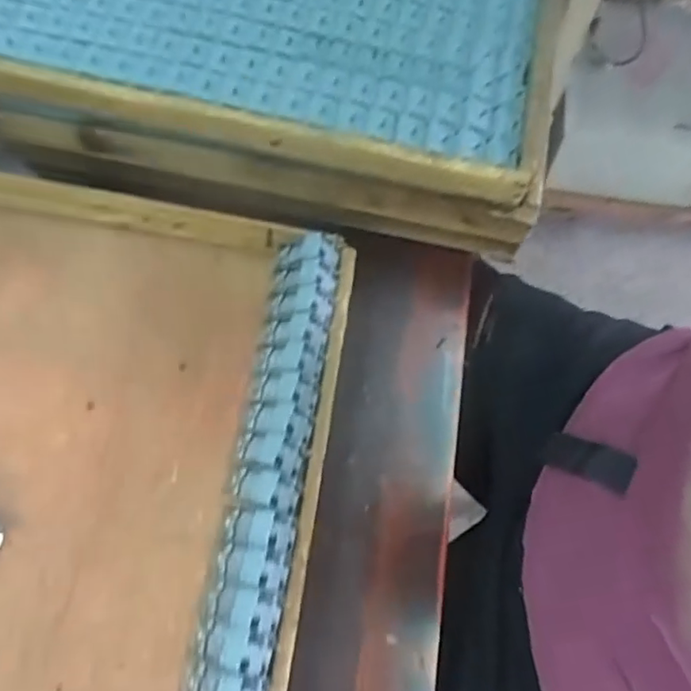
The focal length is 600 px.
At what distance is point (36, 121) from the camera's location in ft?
1.69

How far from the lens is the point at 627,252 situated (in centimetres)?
126.3

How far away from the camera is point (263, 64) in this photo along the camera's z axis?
0.47 metres

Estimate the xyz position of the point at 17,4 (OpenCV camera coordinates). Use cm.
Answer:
(-27.1, -28.3, 49.2)

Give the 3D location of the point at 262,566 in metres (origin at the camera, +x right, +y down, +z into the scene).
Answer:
(-0.053, 0.139, 0.388)

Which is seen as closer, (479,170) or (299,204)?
(479,170)

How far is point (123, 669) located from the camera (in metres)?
0.41

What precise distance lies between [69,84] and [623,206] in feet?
3.48

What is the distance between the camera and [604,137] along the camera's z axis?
3.611 ft

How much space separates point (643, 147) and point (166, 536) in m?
1.09

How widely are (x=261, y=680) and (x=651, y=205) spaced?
113.4cm

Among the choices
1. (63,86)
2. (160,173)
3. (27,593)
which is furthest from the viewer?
(160,173)

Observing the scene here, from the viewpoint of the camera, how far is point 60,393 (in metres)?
0.46

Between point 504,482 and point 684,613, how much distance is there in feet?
1.04

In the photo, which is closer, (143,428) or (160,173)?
(143,428)

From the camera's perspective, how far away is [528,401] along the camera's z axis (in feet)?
1.83

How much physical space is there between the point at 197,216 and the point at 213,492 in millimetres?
224

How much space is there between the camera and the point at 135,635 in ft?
1.36

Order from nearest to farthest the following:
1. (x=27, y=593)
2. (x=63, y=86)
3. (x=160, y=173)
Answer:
(x=27, y=593), (x=63, y=86), (x=160, y=173)

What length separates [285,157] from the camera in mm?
477

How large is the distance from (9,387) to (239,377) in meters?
0.17

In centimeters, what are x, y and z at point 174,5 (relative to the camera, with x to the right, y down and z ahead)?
(-14.3, -28.5, 49.6)

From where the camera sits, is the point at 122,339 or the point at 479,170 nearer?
the point at 479,170
